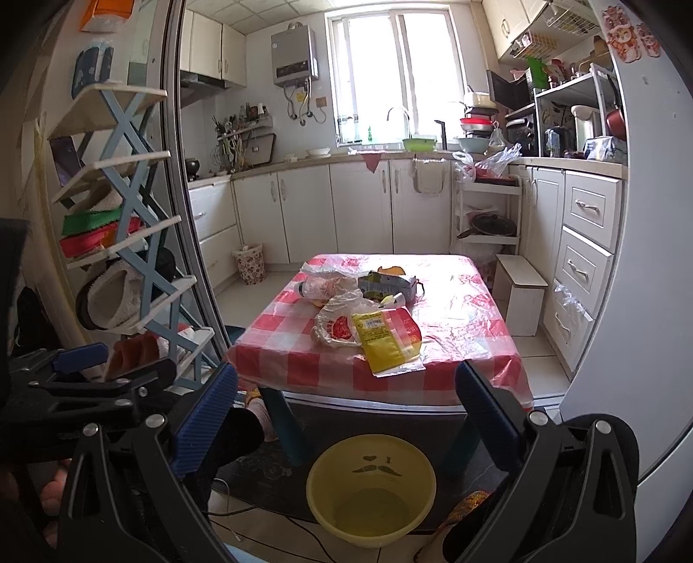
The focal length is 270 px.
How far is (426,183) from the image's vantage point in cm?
137.7

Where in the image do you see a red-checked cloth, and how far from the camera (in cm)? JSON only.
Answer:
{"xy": [459, 342], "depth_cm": 41.5}

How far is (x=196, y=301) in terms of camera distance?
0.764m

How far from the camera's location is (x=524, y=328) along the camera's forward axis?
100.1 cm

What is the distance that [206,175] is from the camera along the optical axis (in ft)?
6.608

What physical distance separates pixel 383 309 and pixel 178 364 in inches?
20.01

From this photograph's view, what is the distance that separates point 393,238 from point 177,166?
131.9 centimetres

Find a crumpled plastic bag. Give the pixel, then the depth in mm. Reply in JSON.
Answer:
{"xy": [334, 327], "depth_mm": 459}

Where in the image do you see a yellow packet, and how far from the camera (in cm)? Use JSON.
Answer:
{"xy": [383, 340], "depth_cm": 40.9}

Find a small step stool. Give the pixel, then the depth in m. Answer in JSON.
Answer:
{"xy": [522, 299], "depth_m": 0.952}

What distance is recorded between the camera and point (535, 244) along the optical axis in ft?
3.433

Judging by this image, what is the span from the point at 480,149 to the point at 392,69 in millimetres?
1064

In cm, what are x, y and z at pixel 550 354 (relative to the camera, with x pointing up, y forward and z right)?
(-27.4, 87.1, 87.2)

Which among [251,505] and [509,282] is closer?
[251,505]

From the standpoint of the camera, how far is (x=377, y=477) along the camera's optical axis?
0.510 metres

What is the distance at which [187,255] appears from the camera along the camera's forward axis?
712mm

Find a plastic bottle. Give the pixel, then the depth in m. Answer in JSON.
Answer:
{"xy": [321, 284], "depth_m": 0.554}

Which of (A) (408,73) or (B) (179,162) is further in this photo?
(A) (408,73)

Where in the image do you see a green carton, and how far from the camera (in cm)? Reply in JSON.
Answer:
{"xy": [386, 286], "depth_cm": 56.7}

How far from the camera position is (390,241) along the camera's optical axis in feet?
5.488

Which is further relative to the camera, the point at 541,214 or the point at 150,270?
the point at 541,214

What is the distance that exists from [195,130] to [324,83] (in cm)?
118.2

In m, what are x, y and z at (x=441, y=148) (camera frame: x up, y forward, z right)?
(1.037, 1.681, 0.696)
